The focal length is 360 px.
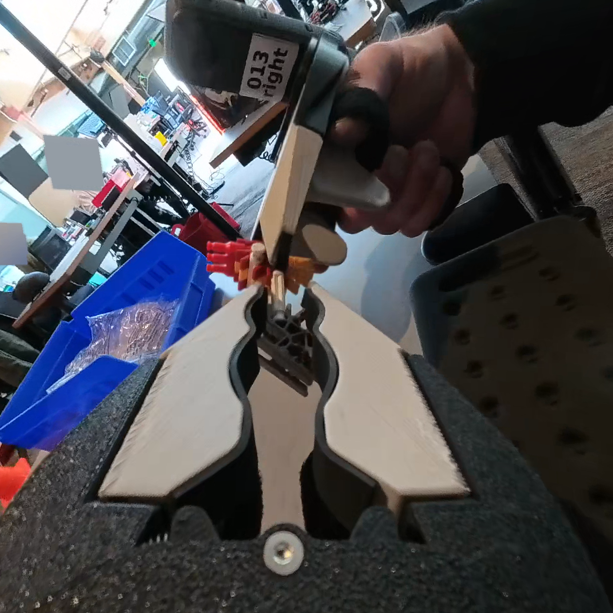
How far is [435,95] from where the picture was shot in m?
0.227

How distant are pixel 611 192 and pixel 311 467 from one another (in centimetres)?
124.7

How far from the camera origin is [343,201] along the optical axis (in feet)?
0.569

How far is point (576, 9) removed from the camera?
8.60 inches

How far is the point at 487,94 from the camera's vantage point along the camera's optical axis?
0.769 feet

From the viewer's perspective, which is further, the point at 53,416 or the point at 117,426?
the point at 53,416

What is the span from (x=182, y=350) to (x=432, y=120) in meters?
0.219

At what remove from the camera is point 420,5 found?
1.475 metres

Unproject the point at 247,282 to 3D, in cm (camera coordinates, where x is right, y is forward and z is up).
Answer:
(-2.8, 16.4, 1.1)

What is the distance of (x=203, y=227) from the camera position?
8.423 feet

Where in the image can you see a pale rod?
(276, 288)

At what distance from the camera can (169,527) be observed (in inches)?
2.32

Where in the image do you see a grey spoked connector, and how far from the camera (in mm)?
[286,341], 136 mm

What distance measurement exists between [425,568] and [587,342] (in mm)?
155

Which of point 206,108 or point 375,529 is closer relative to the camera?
point 375,529

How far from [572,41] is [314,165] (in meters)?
0.185

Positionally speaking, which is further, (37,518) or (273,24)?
(273,24)

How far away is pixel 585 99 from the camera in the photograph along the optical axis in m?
0.243

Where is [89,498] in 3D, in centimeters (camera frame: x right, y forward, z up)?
(-3.8, 5.9, -3.3)
